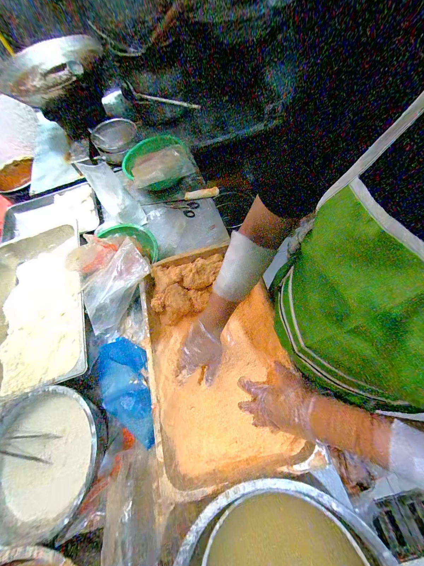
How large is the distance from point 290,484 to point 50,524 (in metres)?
0.51

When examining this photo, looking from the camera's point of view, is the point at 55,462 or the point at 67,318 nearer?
the point at 55,462

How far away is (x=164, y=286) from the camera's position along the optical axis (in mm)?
593

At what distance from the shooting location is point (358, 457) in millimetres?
306

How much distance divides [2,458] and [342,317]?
778 millimetres

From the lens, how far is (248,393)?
1.532 feet

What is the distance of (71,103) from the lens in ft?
2.94

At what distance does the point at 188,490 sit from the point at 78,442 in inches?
11.67

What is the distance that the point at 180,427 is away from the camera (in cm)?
50.0

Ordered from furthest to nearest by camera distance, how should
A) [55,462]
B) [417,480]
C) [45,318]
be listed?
[45,318] → [55,462] → [417,480]

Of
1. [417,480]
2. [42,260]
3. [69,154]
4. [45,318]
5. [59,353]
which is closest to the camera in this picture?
[417,480]

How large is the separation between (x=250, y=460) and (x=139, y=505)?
0.27 meters

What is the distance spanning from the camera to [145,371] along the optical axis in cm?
53.2

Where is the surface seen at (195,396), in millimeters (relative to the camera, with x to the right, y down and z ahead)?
(-41, 290, 534)

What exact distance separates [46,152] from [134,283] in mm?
1456

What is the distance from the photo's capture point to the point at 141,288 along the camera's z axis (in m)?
0.60

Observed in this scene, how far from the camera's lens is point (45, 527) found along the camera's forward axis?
0.43m

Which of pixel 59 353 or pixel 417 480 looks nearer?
pixel 417 480

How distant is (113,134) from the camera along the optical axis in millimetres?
1050

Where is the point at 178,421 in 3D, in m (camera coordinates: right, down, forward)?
(-0.081, 0.334, 0.505)

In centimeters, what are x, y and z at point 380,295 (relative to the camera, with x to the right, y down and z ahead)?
(20.6, 1.6, 25.5)

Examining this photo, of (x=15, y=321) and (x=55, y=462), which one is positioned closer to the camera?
(x=55, y=462)

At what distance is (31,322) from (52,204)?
61.8cm
